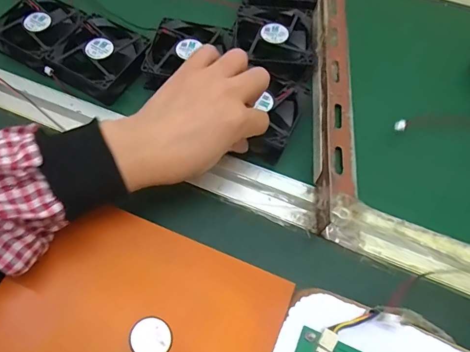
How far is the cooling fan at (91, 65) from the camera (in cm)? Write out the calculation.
Edge pixels: (61, 41), (134, 81)
True span ~ 8.7 cm
Span in pixels = sqrt((134 - 61)**2 + (81 - 41)**2) = 83 px
Focal length ~ 380 px
Distance from the camera = focal length * true span / span in pixels = 380 * 8.7 / 83 = 39.8 cm
